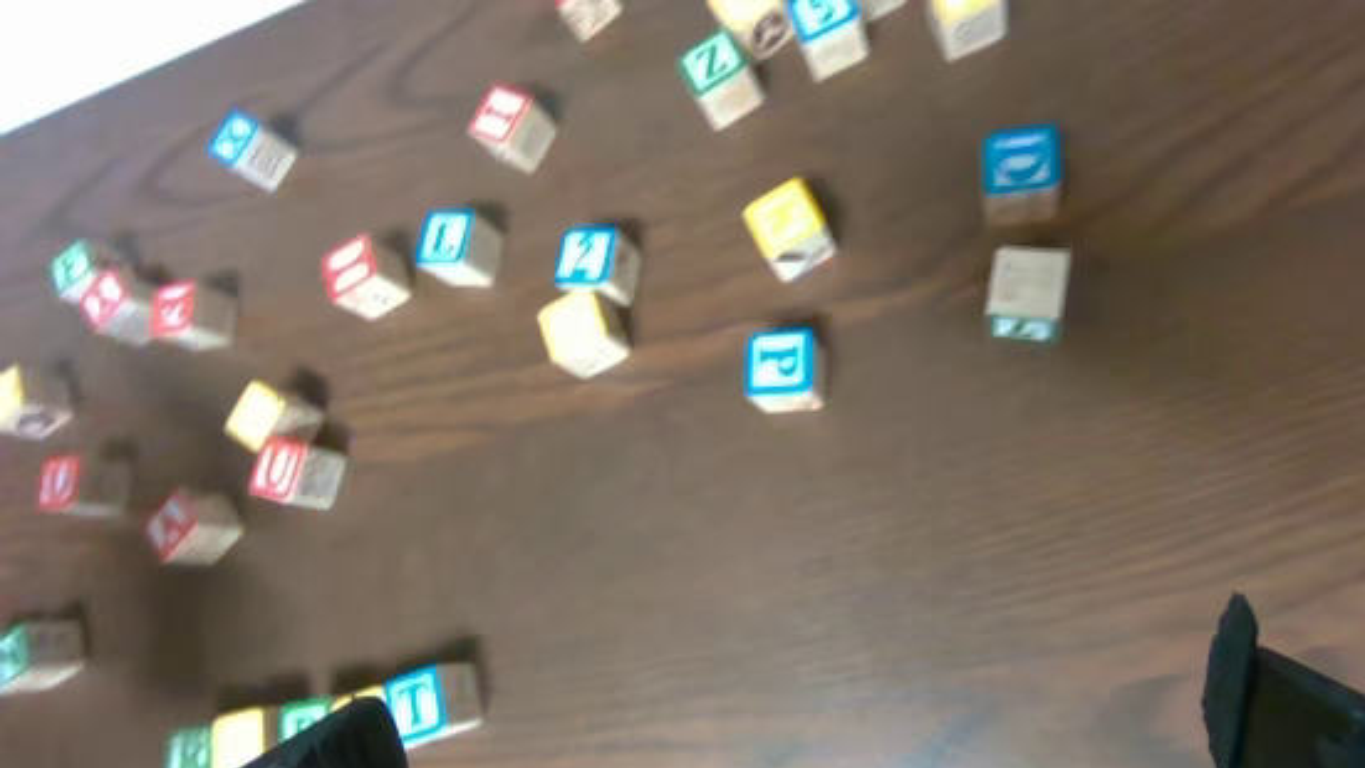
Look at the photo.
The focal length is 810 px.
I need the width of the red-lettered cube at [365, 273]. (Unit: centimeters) Something like 4.2 centimeters.
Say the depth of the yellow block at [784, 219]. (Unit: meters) I'd say 0.376 meters.
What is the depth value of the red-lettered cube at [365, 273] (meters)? Depth: 0.437 meters.
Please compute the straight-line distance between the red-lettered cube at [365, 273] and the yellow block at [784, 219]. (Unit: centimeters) roughly 23.7 centimeters
